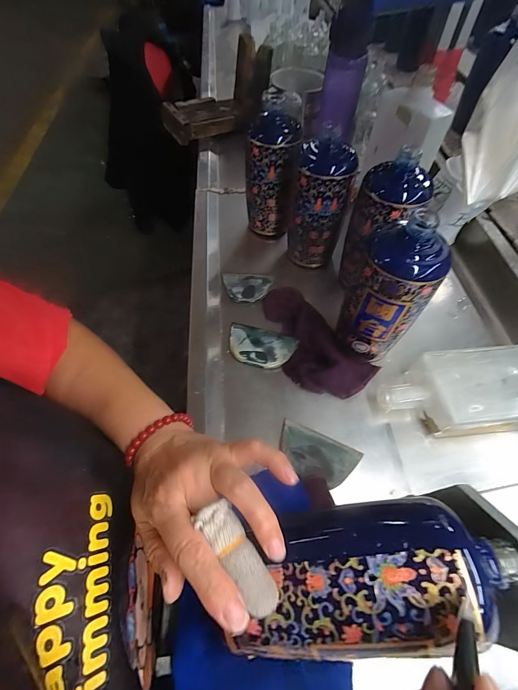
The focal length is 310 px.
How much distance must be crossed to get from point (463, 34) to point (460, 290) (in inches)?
13.69

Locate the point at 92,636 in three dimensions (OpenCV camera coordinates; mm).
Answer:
(-106, 185, 199)

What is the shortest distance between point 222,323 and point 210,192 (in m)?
0.322

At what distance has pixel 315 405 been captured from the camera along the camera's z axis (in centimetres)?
38.1

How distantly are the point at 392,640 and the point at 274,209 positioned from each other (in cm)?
50.5

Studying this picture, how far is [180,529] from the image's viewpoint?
189 millimetres

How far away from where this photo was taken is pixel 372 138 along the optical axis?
51.6 cm

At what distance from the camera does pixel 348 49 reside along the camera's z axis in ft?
1.774

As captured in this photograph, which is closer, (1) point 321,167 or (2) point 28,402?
(2) point 28,402

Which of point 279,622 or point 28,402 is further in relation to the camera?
point 28,402

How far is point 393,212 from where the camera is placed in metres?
0.359

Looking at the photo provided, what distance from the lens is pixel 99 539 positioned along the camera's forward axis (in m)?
0.225

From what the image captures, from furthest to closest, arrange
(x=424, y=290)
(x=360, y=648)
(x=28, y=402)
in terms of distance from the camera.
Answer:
(x=424, y=290) > (x=28, y=402) > (x=360, y=648)

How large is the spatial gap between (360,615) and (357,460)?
175 millimetres

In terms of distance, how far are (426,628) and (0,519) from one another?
243 millimetres

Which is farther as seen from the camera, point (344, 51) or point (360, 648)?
point (344, 51)

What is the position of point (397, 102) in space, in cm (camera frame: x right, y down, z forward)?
(20.2, -35.3, 45.7)

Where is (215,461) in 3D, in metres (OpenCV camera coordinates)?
(-0.031, 0.083, 0.222)

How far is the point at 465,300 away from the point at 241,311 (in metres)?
0.343

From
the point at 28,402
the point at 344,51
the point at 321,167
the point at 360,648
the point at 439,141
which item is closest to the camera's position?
the point at 360,648

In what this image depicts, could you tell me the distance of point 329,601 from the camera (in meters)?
0.183

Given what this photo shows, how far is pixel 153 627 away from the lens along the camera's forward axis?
0.286 metres

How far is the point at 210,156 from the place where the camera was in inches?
28.87
